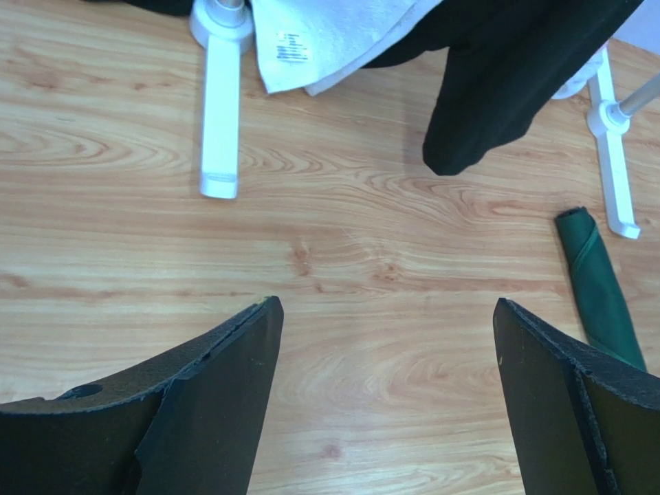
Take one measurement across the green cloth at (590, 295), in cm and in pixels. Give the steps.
Actual size ≈ 5.5 cm
Endpoints: (575, 301), (619, 286)
Size in the image = √((619 - 575)² + (301 - 286)²) = 46 px
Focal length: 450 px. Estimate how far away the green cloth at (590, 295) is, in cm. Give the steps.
Depth = focal length × actual size / size in the image = 450 × 5.5 / 46 = 53.8 cm
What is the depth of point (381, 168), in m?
0.481
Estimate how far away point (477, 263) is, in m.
0.499
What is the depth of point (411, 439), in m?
0.412
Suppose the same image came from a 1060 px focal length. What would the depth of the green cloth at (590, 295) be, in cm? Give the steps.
Depth = focal length × actual size / size in the image = 1060 × 5.5 / 46 = 126.7 cm
